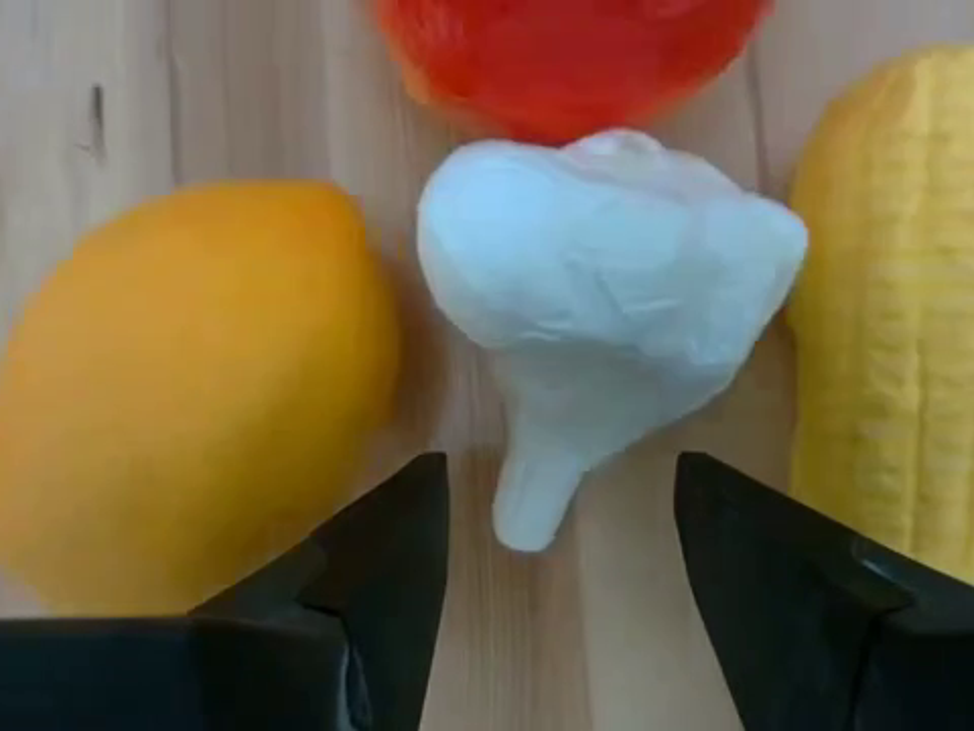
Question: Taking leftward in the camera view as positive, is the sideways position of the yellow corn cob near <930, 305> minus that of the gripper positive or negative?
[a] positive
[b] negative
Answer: b

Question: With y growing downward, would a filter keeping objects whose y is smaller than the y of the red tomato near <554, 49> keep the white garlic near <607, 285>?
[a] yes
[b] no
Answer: b

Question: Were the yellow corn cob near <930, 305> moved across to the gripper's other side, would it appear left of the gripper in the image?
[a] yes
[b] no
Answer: a

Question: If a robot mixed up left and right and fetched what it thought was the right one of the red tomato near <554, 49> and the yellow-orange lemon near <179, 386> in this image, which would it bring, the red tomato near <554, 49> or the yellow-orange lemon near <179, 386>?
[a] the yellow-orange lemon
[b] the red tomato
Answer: a

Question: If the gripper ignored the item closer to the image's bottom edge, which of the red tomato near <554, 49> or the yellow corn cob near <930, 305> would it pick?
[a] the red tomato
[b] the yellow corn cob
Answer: a

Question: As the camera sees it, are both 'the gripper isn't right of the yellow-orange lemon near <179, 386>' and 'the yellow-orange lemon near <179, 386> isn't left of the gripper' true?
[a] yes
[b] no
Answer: b

